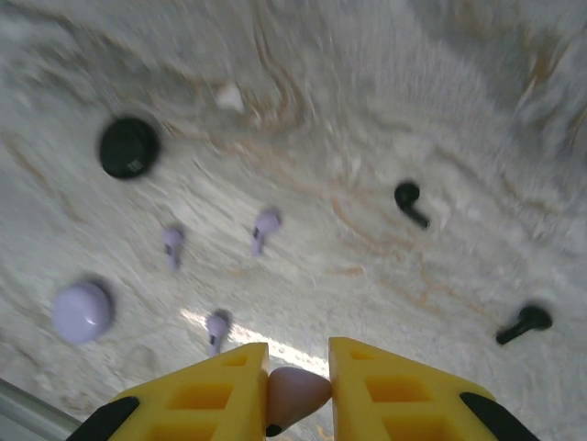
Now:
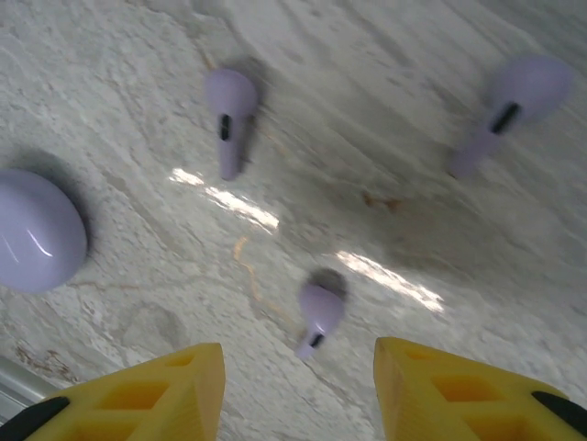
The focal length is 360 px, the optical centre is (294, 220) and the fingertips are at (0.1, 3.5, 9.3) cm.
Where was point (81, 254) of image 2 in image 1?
[106, 322]
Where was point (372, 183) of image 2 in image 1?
[229, 265]
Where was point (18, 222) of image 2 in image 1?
[81, 306]
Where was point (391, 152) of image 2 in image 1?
[233, 251]
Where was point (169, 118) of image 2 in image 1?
[149, 250]
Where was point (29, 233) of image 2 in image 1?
[85, 311]
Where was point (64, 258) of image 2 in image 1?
[98, 325]
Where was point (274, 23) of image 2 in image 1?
[186, 210]
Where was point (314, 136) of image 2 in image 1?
[205, 250]
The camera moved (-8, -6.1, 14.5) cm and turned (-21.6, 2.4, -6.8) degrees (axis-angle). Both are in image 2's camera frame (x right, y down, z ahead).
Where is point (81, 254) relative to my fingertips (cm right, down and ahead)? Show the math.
Match in image 1: (106, 322)
Lens distortion: small
Without the rotation = (106, 322) rotated by (21.6, -2.4, 6.8) degrees = (88, 161)
Shift in y = 161 - 254 = -93 px
Pixels from centre = 161 - 220 = -59 px
Depth = (focal length × move down - pixels from centre × move ahead) / shift = (360 × (-6.1) - (-59) × 14.5) / (-93) = (-2196 - (-855.5)) / (-93) = -1340.5 / (-93) = 14.4 cm
Right of the camera ≈ -8.7 cm
Down from the camera ≈ 1.4 cm
Offset = (right, down, depth) - fingertips = (-8.7, 1.4, 14.4) - (0.1, 3.5, 9.3) = (-8.8, -2.1, 5.1) cm
Would the fingertips close on that exact spot? no
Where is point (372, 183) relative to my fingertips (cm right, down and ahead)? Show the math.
Match in image 1: (229, 265)
Lens distortion: small
Without the rotation = (229, 265) rotated by (21.6, -2.4, 6.8) degrees = (214, 118)
Shift in x = 214 - 372 = -158 px
Pixels from centre = 214 - 294 = -80 px
Depth = (focal length × move right - pixels from centre × move ahead) / shift = (360 × (-8) - (-80) × 14.5) / (-158) = (-2880 - (-1160)) / (-158) = -1720 / (-158) = 10.9 cm
Right of the camera = (x - centre x) × depth / focal length = (372 - 294) × 10.9 / 360 = 2.4 cm
Down from the camera = (y - centre y) × depth / focal length = (183 - 220) × 10.9 / 360 = -1.1 cm
Offset = (right, down, depth) - fingertips = (2.4, -1.1, 10.9) - (0.1, 3.5, 9.3) = (2.3, -4.6, 1.6) cm
Would the fingertips close on that exact spot? no
